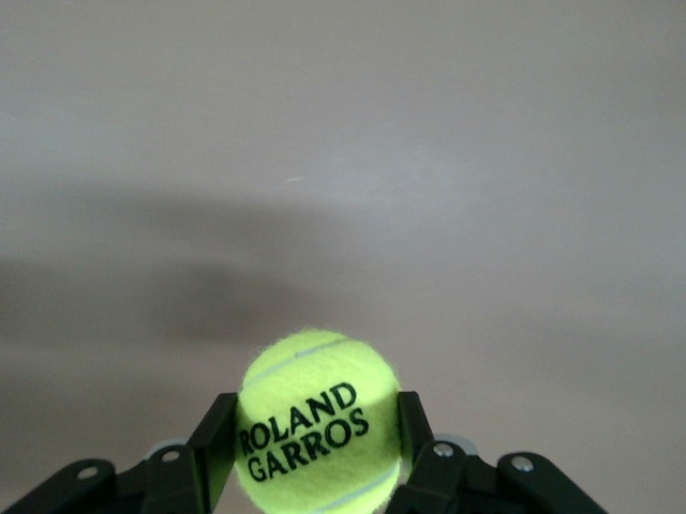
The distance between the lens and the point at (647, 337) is 41.4 cm.
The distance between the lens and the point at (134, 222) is 36.8 cm.
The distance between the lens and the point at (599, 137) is 38.4 cm.
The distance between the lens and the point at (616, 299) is 40.6 cm.
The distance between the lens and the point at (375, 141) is 37.2 cm.
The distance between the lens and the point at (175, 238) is 37.3 cm.
